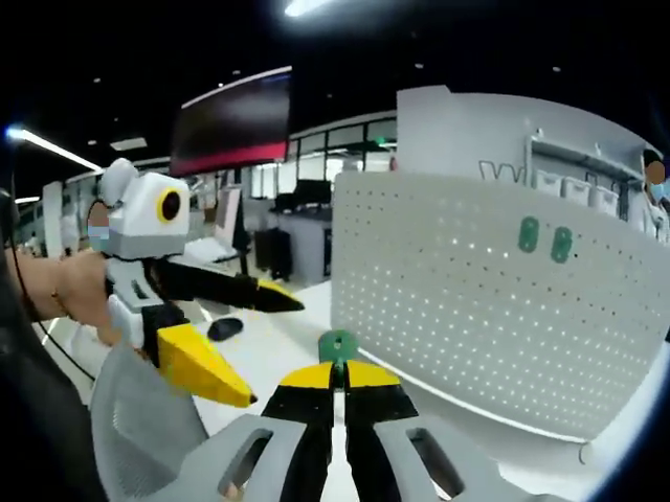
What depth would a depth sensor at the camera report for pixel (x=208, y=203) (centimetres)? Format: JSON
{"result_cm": 385.5}
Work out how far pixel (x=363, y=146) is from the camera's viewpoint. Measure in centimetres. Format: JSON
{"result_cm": 374.2}
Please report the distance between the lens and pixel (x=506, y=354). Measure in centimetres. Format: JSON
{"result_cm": 23.6}
